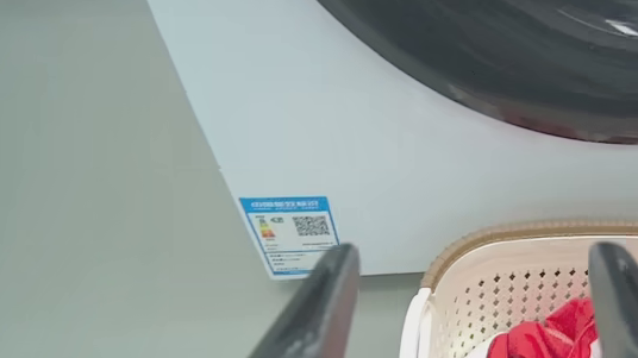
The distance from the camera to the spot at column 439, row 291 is 412 millimeters.
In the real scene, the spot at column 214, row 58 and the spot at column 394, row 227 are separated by 194 millimeters, point to point.
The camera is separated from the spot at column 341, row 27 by 361 millimeters.
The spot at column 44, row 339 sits 584 millimeters from the camera.
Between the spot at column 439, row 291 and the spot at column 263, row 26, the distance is 209 millimeters.
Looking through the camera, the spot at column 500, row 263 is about 435 millimeters away.
